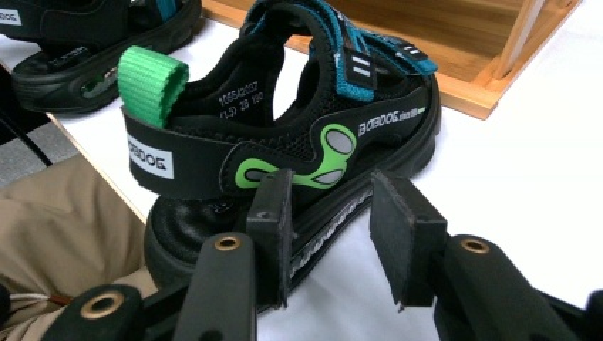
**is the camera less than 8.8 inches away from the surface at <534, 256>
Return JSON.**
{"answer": true}

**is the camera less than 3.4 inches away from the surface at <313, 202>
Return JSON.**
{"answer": false}

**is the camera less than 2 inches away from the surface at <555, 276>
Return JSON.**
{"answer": false}

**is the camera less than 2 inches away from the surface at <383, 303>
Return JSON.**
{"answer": false}

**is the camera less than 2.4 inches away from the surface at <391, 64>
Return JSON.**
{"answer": false}

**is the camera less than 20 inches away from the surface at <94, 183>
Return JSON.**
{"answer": true}

